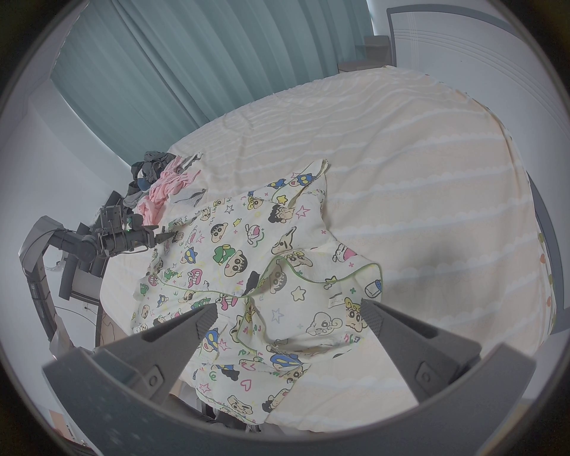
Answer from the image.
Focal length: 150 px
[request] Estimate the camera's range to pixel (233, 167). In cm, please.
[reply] The camera is 46.5 cm from pixel (233, 167).
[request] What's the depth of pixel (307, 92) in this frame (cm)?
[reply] It's about 62.9 cm away.
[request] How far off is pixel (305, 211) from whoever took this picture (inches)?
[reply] Roughly 9.7 in from the viewpoint.
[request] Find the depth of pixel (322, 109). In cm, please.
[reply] It's roughly 48.0 cm from the lens.
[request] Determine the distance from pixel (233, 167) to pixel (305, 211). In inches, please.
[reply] About 13.4 in, straight-line.
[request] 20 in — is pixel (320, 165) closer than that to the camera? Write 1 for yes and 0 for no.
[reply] 1
